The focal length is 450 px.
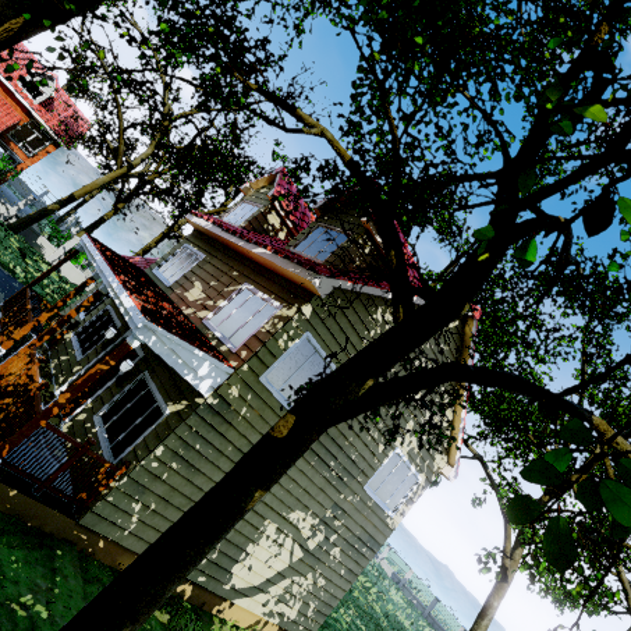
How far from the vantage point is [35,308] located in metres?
12.0

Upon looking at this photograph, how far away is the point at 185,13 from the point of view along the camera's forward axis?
5449mm

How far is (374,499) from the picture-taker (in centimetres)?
1272

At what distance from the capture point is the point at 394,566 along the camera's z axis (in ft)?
201

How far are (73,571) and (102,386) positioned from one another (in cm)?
438

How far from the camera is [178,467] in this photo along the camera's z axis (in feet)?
29.8

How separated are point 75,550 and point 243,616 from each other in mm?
4836

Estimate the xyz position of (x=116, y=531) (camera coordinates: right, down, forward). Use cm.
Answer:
(-353, 382, 886)

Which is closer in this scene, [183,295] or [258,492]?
[258,492]

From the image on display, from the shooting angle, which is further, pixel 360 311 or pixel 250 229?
pixel 250 229

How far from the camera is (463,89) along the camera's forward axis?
25.2 feet

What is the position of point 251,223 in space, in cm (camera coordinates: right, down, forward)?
(-197, -294, 1401)

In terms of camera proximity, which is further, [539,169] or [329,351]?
[539,169]

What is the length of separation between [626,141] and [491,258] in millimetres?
2041

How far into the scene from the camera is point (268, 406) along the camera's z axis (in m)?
9.75

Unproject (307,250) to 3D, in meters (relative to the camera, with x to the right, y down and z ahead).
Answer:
(-0.18, -1.67, 11.01)

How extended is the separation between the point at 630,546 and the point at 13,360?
82.7 feet

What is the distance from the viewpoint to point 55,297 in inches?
899

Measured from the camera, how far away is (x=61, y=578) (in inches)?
301

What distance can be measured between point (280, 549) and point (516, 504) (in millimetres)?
10861

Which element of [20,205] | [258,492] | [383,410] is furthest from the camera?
[20,205]

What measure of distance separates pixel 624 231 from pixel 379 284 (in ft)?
21.7

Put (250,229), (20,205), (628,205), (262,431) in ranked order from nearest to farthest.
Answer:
1. (628,205)
2. (262,431)
3. (250,229)
4. (20,205)
